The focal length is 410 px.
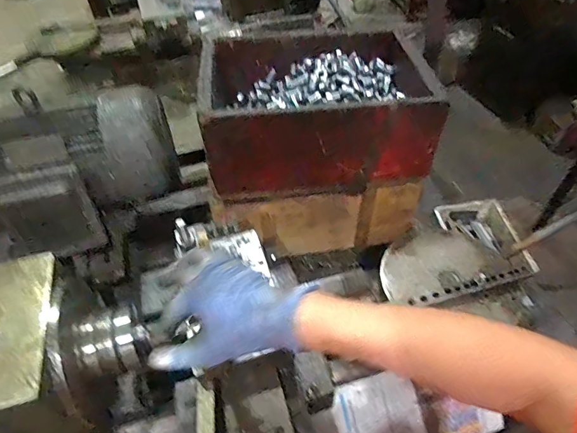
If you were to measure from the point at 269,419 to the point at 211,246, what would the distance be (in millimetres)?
230

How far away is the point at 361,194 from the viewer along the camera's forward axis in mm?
689

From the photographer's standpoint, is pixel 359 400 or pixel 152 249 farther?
pixel 152 249

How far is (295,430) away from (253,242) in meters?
0.24

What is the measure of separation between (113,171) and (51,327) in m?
0.31

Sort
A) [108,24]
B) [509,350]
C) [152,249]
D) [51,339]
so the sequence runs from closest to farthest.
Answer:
[509,350] < [51,339] < [152,249] < [108,24]

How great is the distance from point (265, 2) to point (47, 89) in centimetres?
71.9

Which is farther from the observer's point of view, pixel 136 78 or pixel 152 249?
pixel 136 78

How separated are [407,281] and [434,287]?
0.04m

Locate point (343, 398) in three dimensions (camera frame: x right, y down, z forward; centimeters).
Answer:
(7.8, 25.7, 57.6)

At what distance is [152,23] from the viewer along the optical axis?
3.538ft

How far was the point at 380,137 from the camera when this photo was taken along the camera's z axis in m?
0.59

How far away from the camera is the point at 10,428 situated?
20.77 inches

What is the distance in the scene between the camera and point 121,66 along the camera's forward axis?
1369 millimetres

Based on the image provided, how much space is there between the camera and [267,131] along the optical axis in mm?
582

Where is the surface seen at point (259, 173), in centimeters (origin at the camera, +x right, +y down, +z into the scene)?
(-4.4, -6.6, 63.4)

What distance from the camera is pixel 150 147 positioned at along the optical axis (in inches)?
25.55

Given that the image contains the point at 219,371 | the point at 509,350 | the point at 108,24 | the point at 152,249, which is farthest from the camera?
the point at 108,24

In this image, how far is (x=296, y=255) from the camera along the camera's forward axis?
76.9cm

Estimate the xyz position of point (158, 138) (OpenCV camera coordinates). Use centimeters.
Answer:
(-20.6, -12.4, 65.8)

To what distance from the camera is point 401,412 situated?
1.900ft

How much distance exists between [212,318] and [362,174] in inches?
15.21
